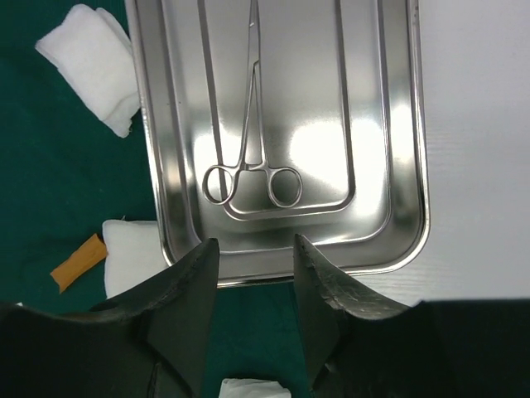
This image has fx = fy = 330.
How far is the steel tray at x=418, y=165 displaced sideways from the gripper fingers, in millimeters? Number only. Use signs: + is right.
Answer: +92
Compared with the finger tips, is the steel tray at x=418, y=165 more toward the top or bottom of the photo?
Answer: top
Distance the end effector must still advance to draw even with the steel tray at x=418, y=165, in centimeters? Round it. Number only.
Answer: 5
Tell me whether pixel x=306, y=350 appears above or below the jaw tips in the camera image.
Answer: below
